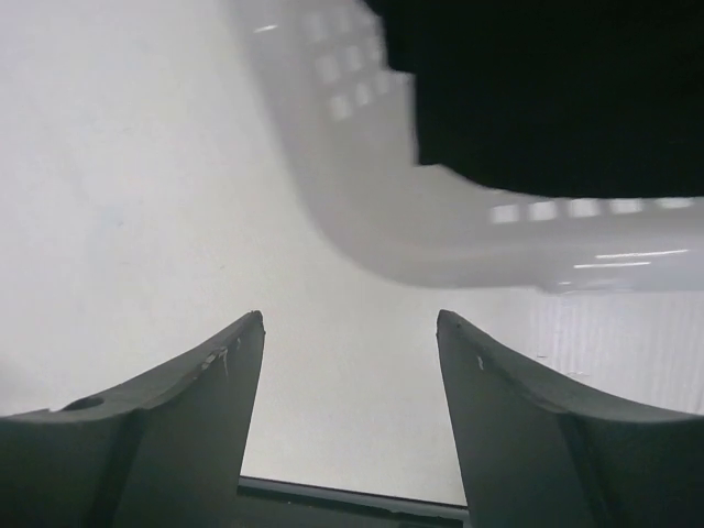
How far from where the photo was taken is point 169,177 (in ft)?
0.858

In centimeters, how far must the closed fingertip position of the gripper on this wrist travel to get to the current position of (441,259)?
10.8

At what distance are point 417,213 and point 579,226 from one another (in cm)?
8.0

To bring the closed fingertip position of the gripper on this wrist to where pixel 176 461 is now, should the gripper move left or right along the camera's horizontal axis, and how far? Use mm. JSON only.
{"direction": "left", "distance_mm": 31}

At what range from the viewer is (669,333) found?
23.1 centimetres

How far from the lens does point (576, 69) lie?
175mm

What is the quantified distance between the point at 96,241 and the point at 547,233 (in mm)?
301

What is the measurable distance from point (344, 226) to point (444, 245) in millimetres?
58

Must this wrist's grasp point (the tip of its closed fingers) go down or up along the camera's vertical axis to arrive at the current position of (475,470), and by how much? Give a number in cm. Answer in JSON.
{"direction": "down", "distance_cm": 3.2}

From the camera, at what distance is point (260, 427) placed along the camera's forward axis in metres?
0.390

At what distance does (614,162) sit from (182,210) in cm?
24.1

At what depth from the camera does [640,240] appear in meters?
0.207

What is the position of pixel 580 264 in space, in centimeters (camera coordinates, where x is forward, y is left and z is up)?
(22.2, -11.8, 0.3)

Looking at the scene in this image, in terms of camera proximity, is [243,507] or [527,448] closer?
[527,448]

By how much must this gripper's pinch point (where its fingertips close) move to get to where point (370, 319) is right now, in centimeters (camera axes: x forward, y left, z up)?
(13.2, -1.2, -1.5)

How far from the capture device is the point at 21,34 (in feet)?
0.769

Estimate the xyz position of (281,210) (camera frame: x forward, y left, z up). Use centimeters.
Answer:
(25.3, 4.3, 3.5)

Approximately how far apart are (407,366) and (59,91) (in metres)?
0.274

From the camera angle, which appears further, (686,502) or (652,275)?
(652,275)

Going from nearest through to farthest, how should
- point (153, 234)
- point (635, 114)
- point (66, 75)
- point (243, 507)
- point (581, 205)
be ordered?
point (635, 114) → point (581, 205) → point (66, 75) → point (153, 234) → point (243, 507)

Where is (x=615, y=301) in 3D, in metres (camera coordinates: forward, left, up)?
(0.228, -0.141, -0.017)

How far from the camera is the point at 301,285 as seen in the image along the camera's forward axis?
0.281 m

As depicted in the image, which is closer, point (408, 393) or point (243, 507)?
point (408, 393)

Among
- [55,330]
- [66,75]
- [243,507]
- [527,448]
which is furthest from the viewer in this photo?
[243,507]

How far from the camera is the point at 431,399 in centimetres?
30.9

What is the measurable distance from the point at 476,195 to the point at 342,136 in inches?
2.92

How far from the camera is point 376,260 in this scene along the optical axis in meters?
0.254
